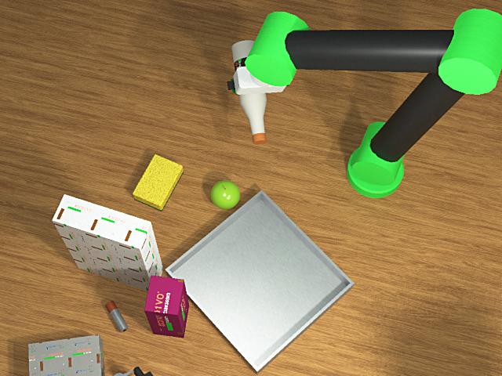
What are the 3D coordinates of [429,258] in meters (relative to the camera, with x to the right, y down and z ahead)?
(0.405, 0.159, 1.866)

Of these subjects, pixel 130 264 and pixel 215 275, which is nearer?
pixel 130 264

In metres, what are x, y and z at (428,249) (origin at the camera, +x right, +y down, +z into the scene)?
(0.405, 0.140, 1.875)

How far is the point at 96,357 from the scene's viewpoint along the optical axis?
5.604 ft

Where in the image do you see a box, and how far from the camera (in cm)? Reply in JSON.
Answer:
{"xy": [108, 242], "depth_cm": 159.2}

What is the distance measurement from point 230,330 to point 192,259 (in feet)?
0.609

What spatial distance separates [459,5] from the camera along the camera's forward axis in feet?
7.067

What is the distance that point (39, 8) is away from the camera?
7.004ft

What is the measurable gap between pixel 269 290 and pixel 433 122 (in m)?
0.523

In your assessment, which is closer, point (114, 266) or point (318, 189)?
point (114, 266)

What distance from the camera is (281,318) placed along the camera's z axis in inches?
70.93

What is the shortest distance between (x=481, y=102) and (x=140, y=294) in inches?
37.50

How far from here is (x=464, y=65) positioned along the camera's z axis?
4.504ft

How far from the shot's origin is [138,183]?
1896 millimetres

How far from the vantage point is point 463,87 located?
1427mm

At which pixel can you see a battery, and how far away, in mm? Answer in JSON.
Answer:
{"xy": [117, 316], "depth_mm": 1780}

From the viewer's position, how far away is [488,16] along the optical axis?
138.9cm

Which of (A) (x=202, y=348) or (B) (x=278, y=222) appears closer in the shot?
(A) (x=202, y=348)

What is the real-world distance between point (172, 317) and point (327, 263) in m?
0.393
